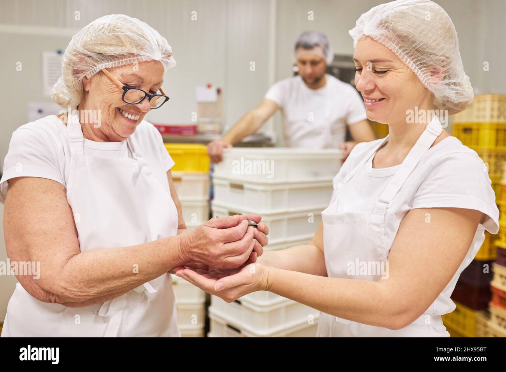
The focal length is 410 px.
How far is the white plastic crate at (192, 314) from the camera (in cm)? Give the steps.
Endpoints: (176, 314), (205, 314)
Actual size ≈ 16.1 cm
Size in the image = 205 − 176 = 29 px
Depth = focal length × actual size ÷ size in the image = 410 × 16.1 ÷ 29 = 227.6 cm
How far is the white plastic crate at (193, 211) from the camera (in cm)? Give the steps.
Endpoints: (182, 213), (209, 213)
Actual size ≈ 14.7 cm
Size in the image = 209 − 182 = 27 px
Depth = focal length × actual size ÷ size in the image = 410 × 14.7 ÷ 27 = 223.2 cm
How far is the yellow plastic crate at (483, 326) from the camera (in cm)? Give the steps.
Endpoints: (482, 312), (482, 337)
Actual size ≈ 13.9 cm
Size in the image = 337 − 312 = 25 px
Depth = focal length × actual size ÷ size in the image = 410 × 13.9 ÷ 25 = 228.0 cm
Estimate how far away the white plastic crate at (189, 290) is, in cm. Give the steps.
Endpoints: (173, 293), (205, 293)
Actual size ≈ 18.0 cm
Size in the image = 205 − 173 = 32 px
Depth = focal length × actual size ÷ size in the image = 410 × 18.0 ÷ 32 = 230.6 cm
